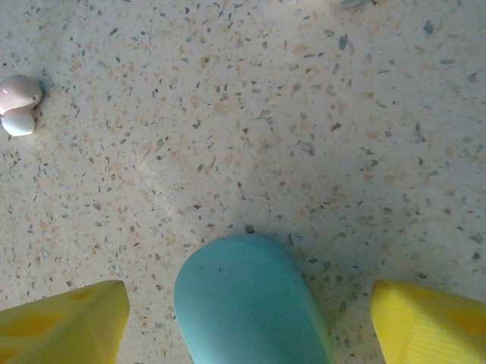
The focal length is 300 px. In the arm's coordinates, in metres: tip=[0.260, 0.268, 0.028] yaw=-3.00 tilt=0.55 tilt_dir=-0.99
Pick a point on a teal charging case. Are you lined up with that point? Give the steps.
Teal charging case: at (243, 291)
Going straight down, the gripper lands at: (248, 295)
Offset right in the image ≈ 0.000 m
Offset up in the image ≈ 0.003 m
Image right, in the arm's axes = (cos(yaw), sin(yaw)) = (cos(-3.00), sin(-3.00)) = (-0.990, -0.141)
Image up, in the arm's axes = (-sin(yaw), cos(yaw)) = (0.141, -0.990)
Move = offset right · image right + offset up · image up = 0.000 · (-0.990, -0.141) + 0.003 · (0.141, -0.990) = (0.000, -0.003) m
Target = tip + move = (0.260, 0.268) + (0.000, -0.003) = (0.260, 0.265) m
Length of the move = √(0.000² + (-0.003)²) = 0.003 m
Lined up (within 0.02 m)? 0.003 < 0.02, so yes
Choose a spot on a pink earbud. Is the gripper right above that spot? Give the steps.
Pink earbud: at (19, 102)
Going straight down, the gripper lands at: (248, 295)
Offset right in the image ≈ -0.106 m
Offset up in the image ≈ 0.074 m
Image right, in the arm's axes = (cos(yaw), sin(yaw)) = (cos(-3.00), sin(-3.00)) = (-0.990, -0.141)
Image up, in the arm's axes = (-sin(yaw), cos(yaw)) = (0.141, -0.990)
Move = offset right · image right + offset up · image up = -0.106 · (-0.990, -0.141) + 0.074 · (0.141, -0.990) = (0.115, -0.058) m
Target = tip + move = (0.260, 0.268) + (0.115, -0.058) = (0.375, 0.210) m
Length of the move = √(0.115² + (-0.058)²) = 0.129 m
Lined up (within 0.02 m)? 0.129 ≥ 0.02, so no
